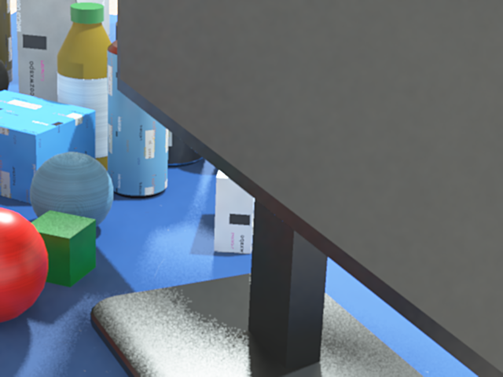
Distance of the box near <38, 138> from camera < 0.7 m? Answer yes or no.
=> No
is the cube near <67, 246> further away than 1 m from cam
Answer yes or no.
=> No
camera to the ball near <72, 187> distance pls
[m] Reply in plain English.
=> Approximately 0.900 m.
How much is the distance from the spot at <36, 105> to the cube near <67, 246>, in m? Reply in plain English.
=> Estimated: 0.243 m.
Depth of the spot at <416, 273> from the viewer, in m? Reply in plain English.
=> Its depth is about 0.563 m.
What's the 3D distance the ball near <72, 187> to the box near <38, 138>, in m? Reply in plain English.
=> About 0.093 m, straight-line.
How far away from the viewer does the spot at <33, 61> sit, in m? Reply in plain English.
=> Looks like 1.153 m.
